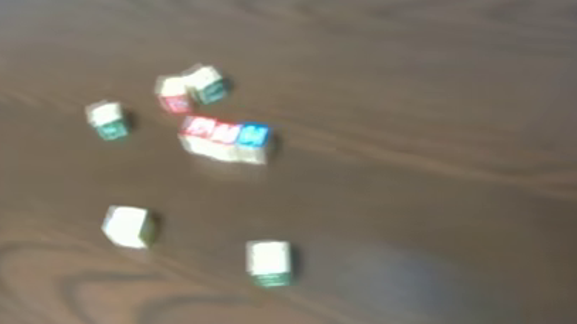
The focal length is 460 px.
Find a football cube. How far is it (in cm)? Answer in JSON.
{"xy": [206, 82], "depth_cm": 54.4}
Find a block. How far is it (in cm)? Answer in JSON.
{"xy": [105, 112], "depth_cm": 55.1}
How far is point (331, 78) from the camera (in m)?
0.550
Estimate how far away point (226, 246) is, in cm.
45.9
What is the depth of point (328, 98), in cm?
53.4
